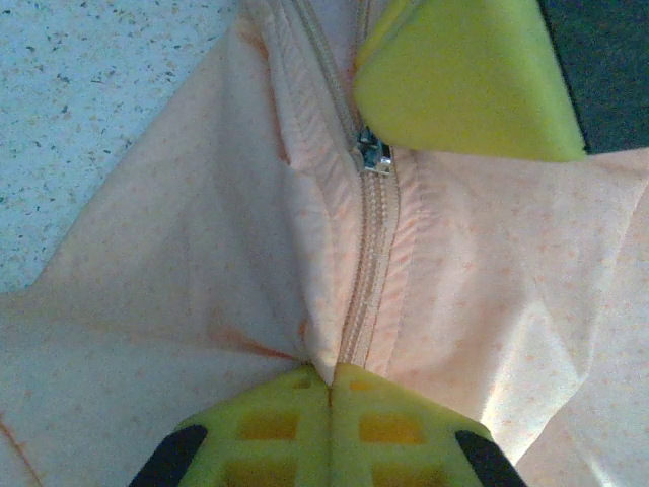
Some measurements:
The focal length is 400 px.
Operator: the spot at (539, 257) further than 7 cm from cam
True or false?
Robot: True
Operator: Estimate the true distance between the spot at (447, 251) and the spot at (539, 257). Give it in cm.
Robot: Approx. 5.1 cm
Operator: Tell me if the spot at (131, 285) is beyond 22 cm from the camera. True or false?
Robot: False
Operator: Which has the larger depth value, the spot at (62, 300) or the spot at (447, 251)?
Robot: The spot at (62, 300)
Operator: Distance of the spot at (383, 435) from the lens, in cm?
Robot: Approx. 7.2 cm
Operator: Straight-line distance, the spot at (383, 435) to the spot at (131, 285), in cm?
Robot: Approx. 10.9 cm
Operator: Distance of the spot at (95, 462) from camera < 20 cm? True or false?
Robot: True
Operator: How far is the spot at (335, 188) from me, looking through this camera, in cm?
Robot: Approx. 9.6 cm
